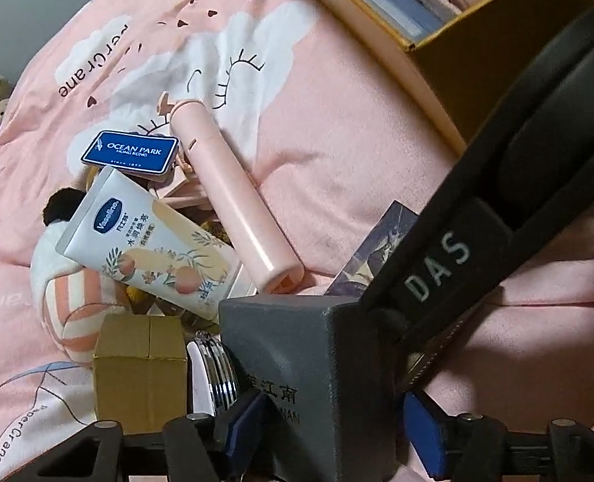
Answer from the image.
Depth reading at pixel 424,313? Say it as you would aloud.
eight centimetres
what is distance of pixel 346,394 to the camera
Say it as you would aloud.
twelve centimetres
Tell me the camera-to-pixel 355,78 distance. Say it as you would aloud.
twenty-six centimetres
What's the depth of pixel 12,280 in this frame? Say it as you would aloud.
thirty centimetres
